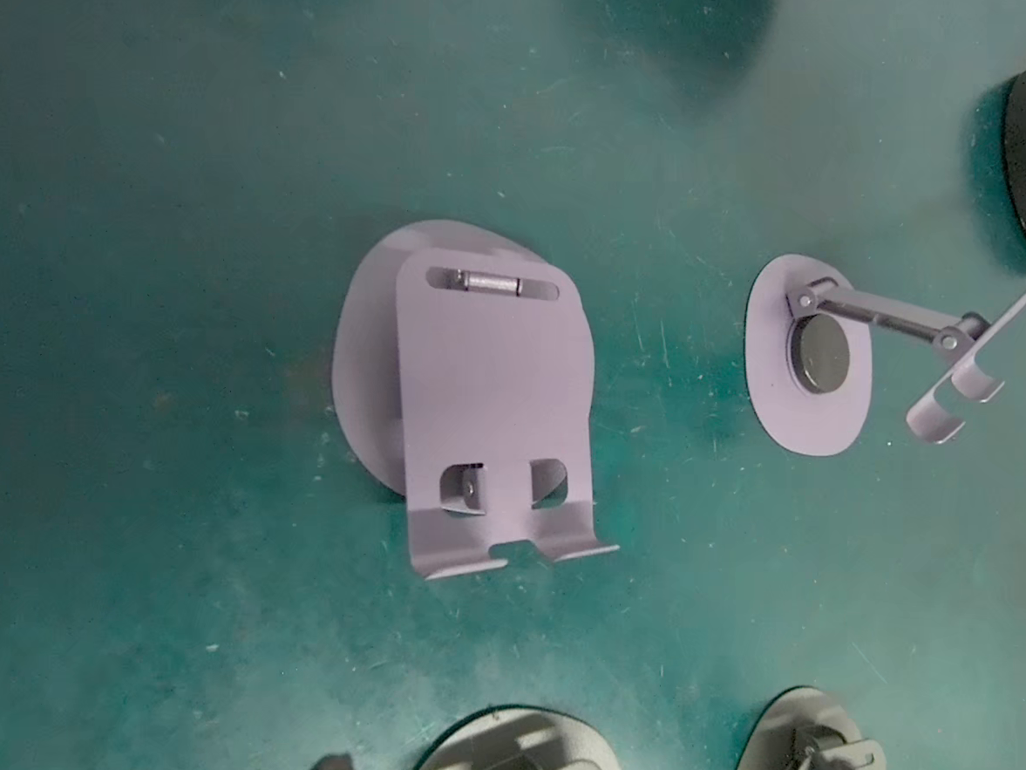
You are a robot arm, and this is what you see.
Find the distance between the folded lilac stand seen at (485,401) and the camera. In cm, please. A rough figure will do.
It's 17 cm away.
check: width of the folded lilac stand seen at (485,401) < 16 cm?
Yes.
